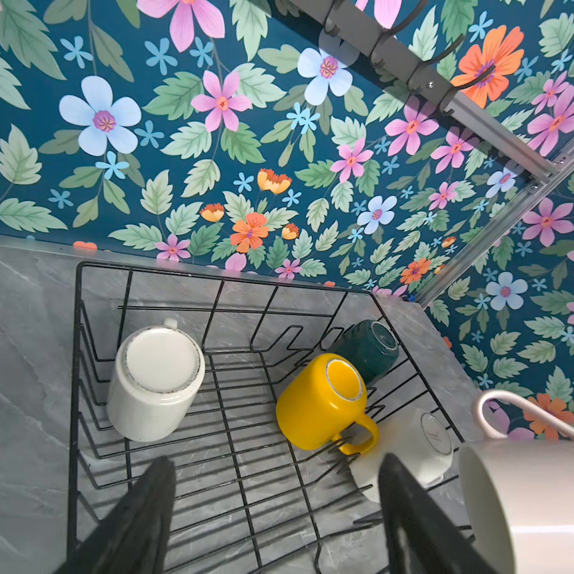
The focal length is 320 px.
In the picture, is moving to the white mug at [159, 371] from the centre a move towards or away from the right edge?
away from
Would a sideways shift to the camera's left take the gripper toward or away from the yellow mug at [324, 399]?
away from
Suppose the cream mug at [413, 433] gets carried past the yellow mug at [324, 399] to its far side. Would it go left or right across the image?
left
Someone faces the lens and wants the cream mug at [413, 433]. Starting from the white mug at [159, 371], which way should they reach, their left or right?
left
